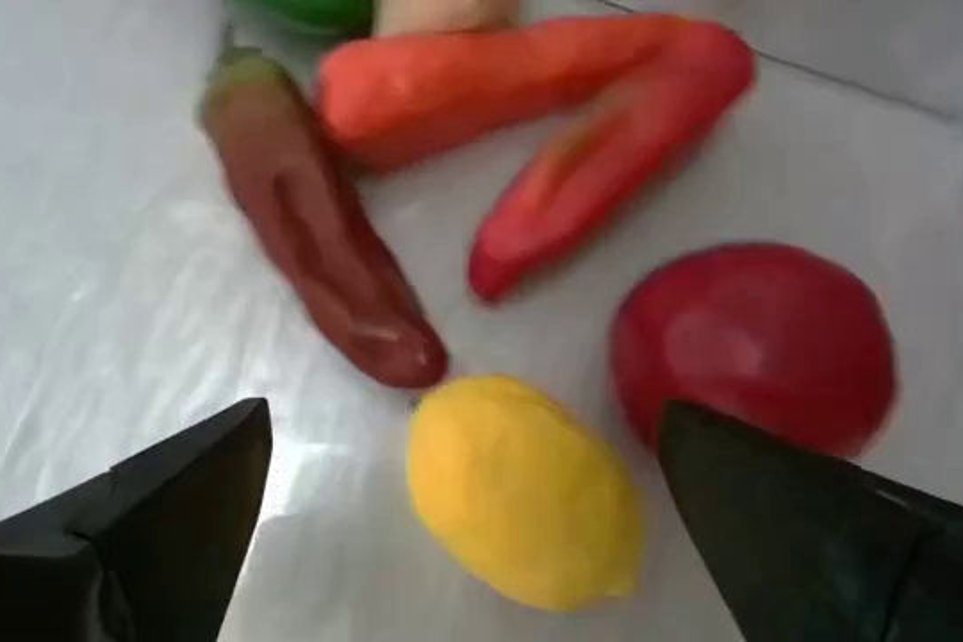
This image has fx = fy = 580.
1. Does the red pepper seen at x=657, y=113 fall inside the right half of the frame?
Yes.
2. Working left-to-right across the frame, which of the carrot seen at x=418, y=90 and the red pepper seen at x=657, y=113 gets handled last, the red pepper seen at x=657, y=113 or the carrot?
The red pepper.
